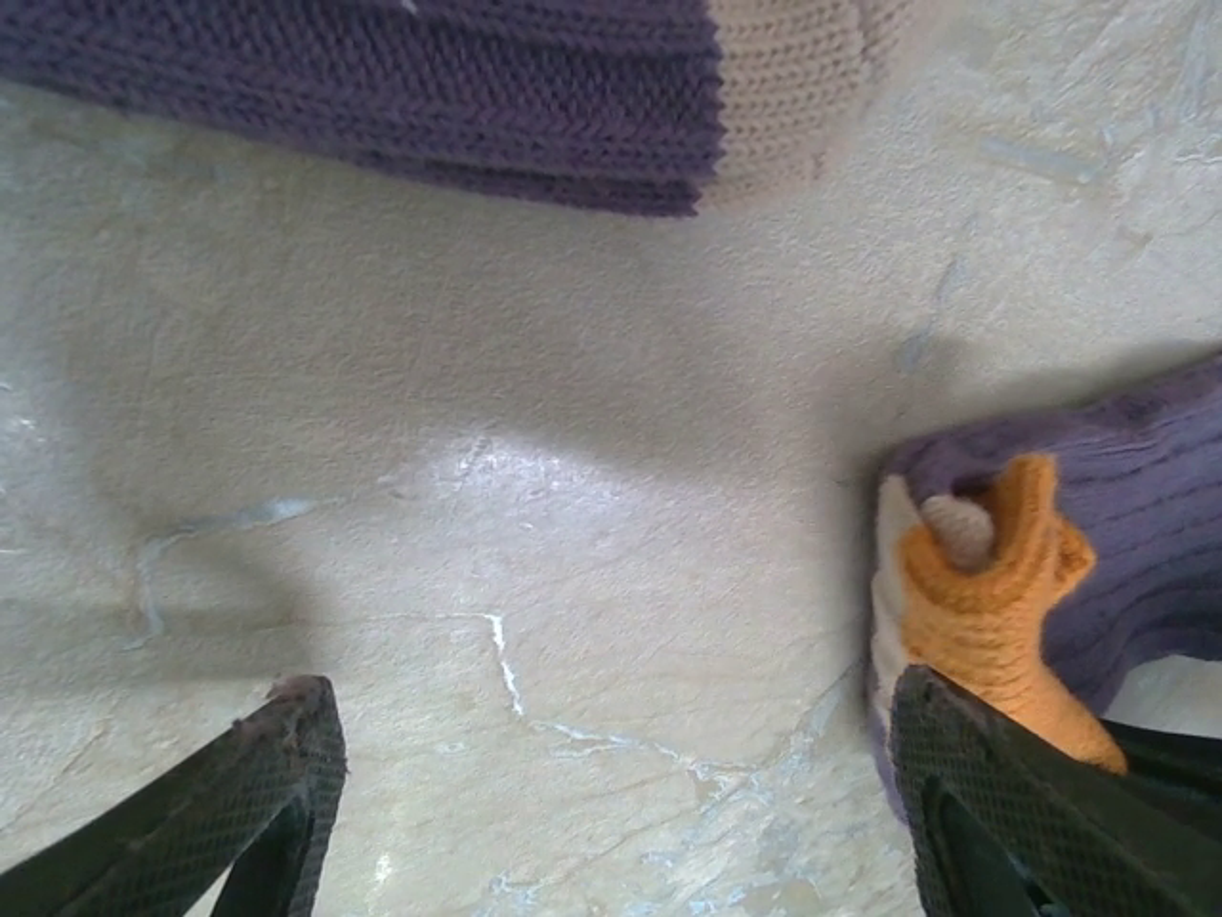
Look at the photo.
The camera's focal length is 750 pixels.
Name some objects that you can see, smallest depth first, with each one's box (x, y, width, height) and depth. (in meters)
- purple knitted sock: [0, 0, 947, 216], 0.065 m
- purple knitted sock: [871, 357, 351, 461], 0.142 m

